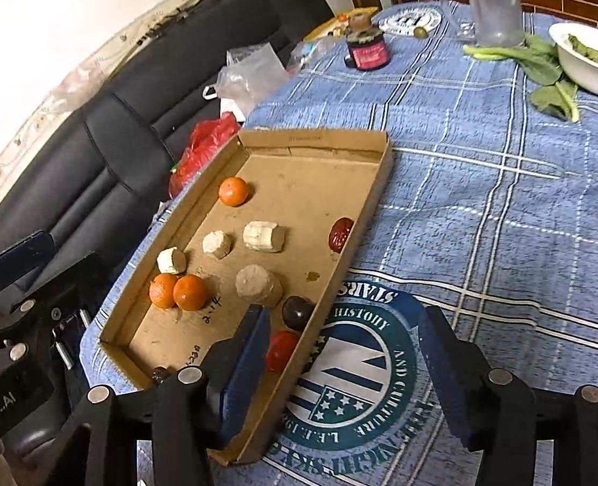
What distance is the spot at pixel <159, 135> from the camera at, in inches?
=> 39.4
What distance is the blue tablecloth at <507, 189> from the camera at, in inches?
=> 9.3
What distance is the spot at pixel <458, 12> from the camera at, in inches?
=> 17.7
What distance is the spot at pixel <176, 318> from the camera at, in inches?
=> 11.9
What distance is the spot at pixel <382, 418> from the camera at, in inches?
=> 7.5
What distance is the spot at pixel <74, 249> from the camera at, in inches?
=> 37.8
